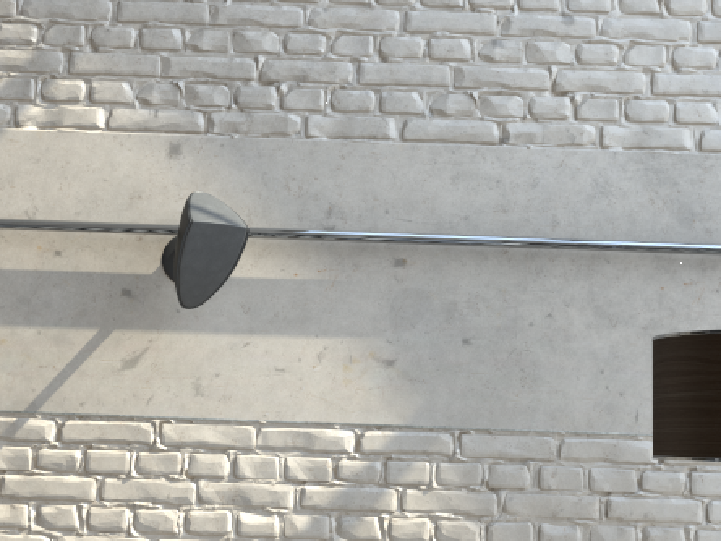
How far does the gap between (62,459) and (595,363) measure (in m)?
1.46

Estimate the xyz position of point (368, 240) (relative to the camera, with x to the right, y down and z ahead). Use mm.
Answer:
(20, -81, 3895)

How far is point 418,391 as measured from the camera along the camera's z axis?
3.91 metres

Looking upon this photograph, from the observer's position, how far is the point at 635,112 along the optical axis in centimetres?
405

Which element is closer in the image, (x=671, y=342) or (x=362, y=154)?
(x=671, y=342)

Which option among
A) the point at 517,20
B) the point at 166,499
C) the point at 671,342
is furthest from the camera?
the point at 517,20

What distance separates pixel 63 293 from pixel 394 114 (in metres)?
1.04

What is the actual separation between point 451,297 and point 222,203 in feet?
2.28

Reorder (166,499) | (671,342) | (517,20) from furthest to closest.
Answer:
(517,20), (166,499), (671,342)

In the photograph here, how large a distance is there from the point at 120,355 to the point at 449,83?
1.18 meters

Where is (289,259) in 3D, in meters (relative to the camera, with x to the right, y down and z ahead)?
(-0.20, -0.03, 3.92)

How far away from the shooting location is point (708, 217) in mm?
4039

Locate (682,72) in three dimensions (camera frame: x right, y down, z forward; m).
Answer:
(0.89, -0.55, 4.09)

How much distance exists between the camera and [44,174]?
12.7ft

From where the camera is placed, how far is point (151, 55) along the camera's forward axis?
3.95m

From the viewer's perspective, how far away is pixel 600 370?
3959 mm

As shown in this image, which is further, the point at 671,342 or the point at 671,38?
the point at 671,38

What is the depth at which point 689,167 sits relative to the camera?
13.3 feet

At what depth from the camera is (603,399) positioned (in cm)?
395

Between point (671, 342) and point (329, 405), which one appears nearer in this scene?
point (671, 342)

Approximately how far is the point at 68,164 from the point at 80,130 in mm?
101

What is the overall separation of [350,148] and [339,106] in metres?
0.12

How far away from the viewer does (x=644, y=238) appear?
4016 mm
